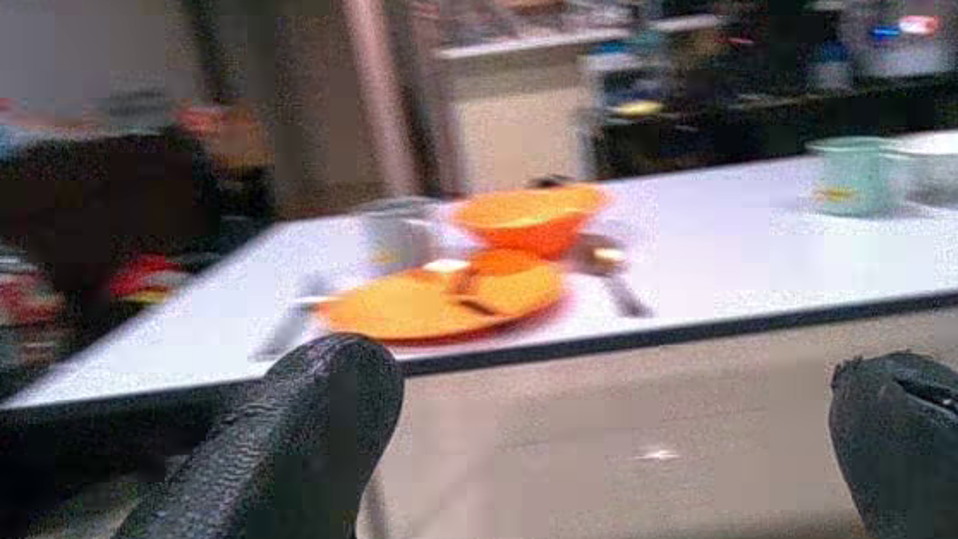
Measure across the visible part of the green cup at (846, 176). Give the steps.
True size: about 7.7 cm
Opposite edges: (818, 178), (891, 174)
Size in the image = sqrt((891 - 818)^2 + (178 - 174)^2) = 73 px
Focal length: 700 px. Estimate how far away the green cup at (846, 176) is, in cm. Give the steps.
Distance from the camera = focal length * true size / size in the image = 700 * 7.7 / 73 = 73.8 cm
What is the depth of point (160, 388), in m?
0.529
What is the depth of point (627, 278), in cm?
65.4
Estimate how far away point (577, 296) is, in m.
0.624
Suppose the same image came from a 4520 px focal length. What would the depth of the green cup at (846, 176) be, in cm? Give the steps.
Distance from the camera = focal length * true size / size in the image = 4520 * 7.7 / 73 = 476.8 cm
